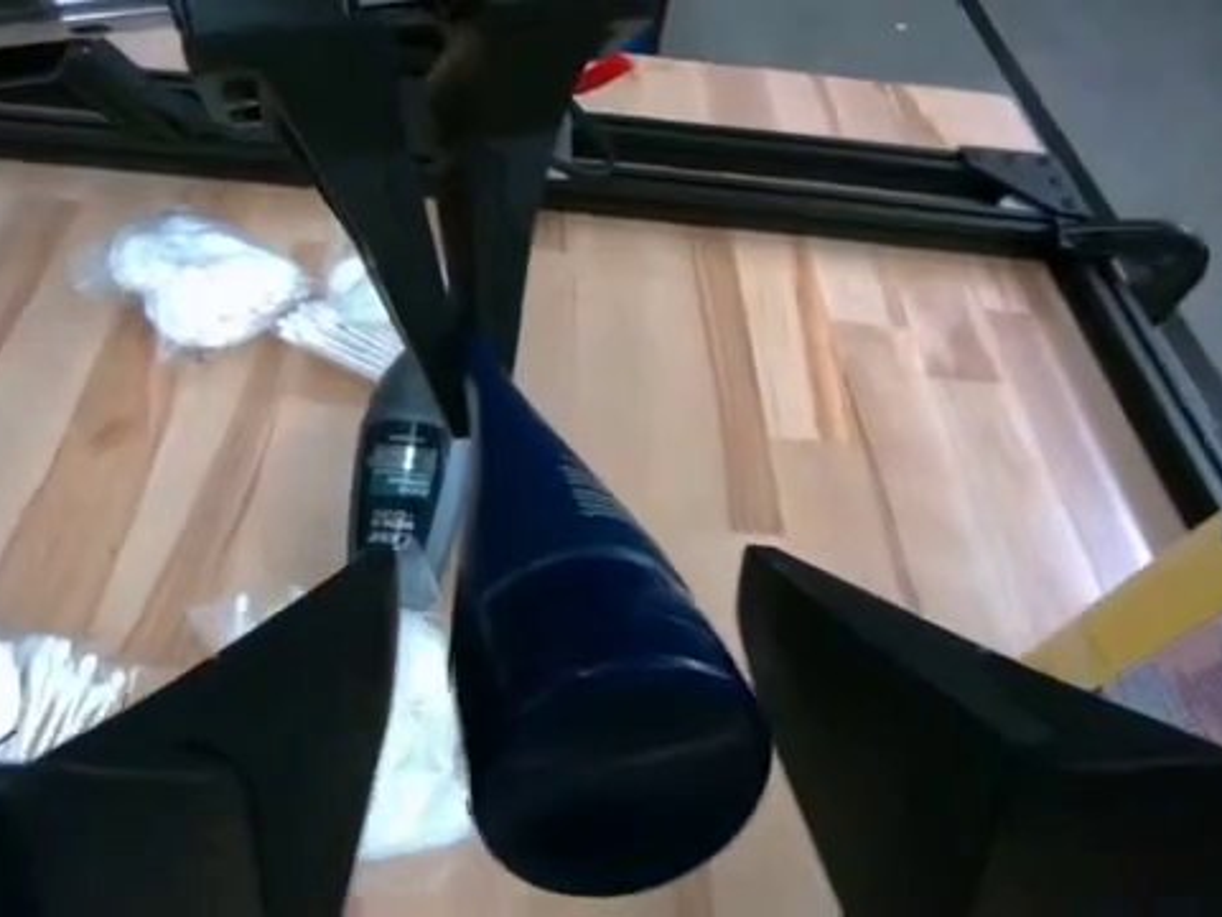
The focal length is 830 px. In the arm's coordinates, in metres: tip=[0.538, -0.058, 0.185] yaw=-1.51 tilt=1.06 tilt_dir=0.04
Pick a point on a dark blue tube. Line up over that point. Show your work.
Dark blue tube: pixel (609, 714)
Spot straight below the gripper: (587, 595)
Gap right in the picture ~ -0.003 m
Gap up in the picture ~ -0.027 m
Picture right, in the arm's axes = (cos(yaw), sin(yaw)) = (cos(-1.51), sin(-1.51)) = (0.061, -0.998)
Picture up, in the arm's axes = (-sin(yaw), cos(yaw)) = (0.998, 0.061)
Move = gap right * picture right + gap up * picture up = -0.003 * (0.061, -0.998) + (-0.027) * (0.998, 0.061) = (-0.027, 0.001) m
Goal = tip + move = (0.538, -0.058) + (-0.027, 0.001) = (0.511, -0.057) m
Length of the move = sqrt((-0.027)**2 + 0.001**2) = 0.027 m
Lined up already (within 0.02 m)? 0.027 >= 0.02, so no
